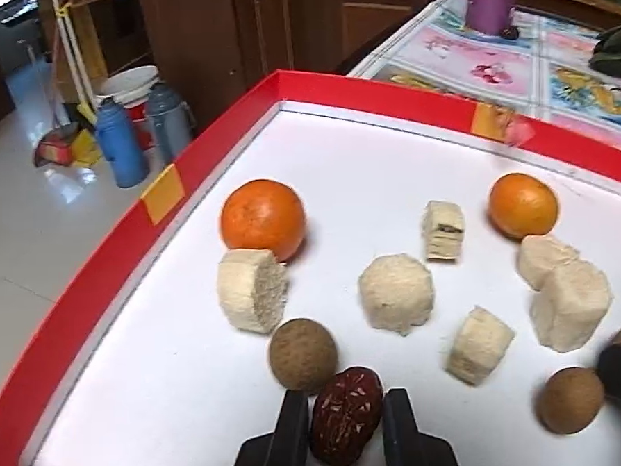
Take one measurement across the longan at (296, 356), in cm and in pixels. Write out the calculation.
Physical span ≈ 2.1 cm
Opposite edges: (267, 356), (338, 356)
Span in pixels = 338 − 267 = 71 px
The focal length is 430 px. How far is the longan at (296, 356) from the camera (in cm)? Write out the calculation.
Depth = focal length × physical span / span in pixels = 430 × 2.1 / 71 = 12.7 cm
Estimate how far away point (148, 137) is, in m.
1.49
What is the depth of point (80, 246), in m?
1.28
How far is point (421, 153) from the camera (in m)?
0.22
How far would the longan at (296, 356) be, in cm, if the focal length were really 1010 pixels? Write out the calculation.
Depth = focal length × physical span / span in pixels = 1010 × 2.1 / 71 = 29.9 cm
